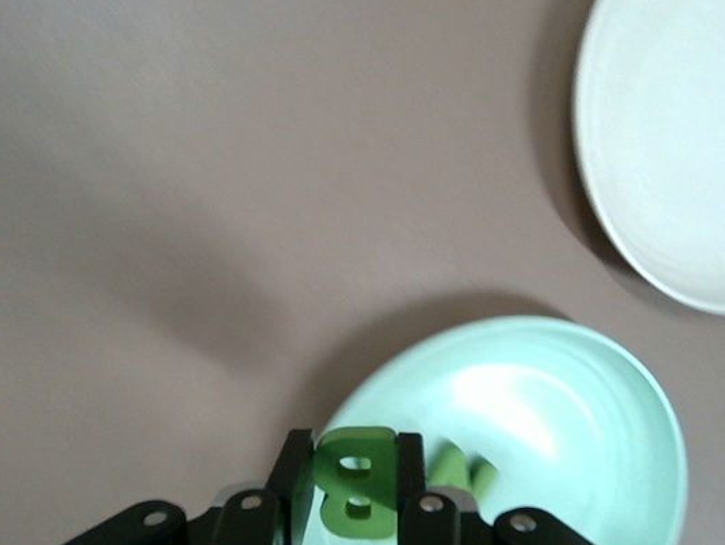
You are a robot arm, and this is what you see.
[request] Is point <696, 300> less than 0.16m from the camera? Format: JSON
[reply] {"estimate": false}
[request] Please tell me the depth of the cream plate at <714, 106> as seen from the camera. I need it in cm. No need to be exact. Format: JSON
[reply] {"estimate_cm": 26}
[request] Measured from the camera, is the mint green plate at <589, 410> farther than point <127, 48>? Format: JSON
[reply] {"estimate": true}
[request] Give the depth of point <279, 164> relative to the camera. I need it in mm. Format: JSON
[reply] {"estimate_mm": 226}
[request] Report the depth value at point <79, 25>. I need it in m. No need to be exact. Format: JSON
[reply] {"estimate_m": 0.21}
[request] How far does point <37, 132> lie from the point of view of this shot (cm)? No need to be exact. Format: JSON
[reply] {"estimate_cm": 21}
